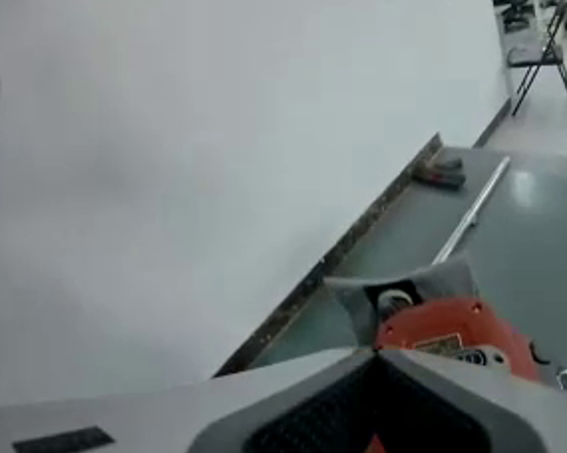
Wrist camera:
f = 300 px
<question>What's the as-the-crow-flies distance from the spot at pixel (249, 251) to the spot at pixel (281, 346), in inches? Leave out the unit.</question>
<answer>14.0</answer>
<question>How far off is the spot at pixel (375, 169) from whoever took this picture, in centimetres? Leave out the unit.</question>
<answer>114.9</answer>
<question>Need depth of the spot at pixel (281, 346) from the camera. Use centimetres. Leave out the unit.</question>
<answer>103.8</answer>
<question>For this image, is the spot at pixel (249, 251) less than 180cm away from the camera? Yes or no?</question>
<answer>Yes.</answer>
